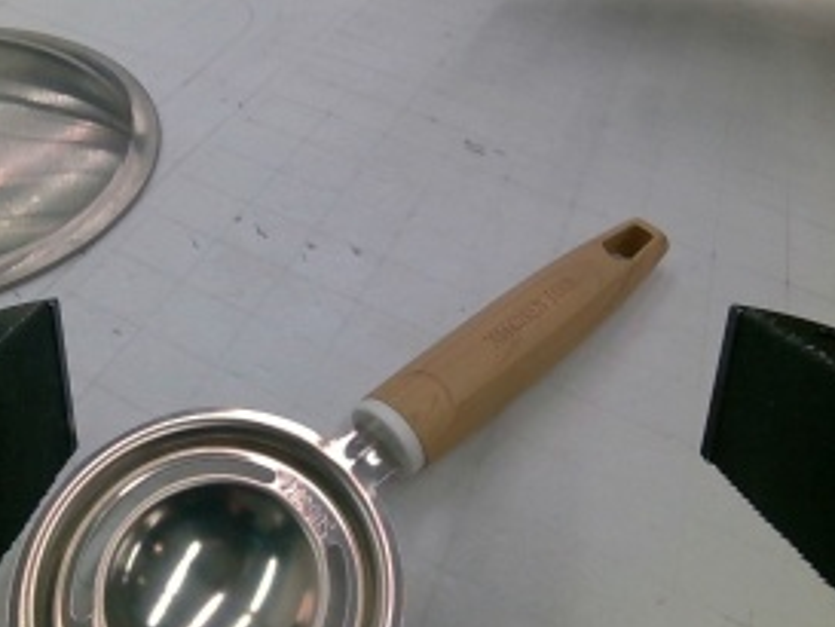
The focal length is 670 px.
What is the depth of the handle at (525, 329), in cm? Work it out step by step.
Real size ≈ 2.2 cm
Edge pixels: (501, 297), (552, 365)
Size in the image = √((552 - 501)² + (365 - 297)²) = 85 px
Depth = focal length × real size / size in the image = 670 × 2.2 / 85 = 17.3 cm
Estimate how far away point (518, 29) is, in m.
0.315
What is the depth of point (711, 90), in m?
0.293
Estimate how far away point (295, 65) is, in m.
0.274
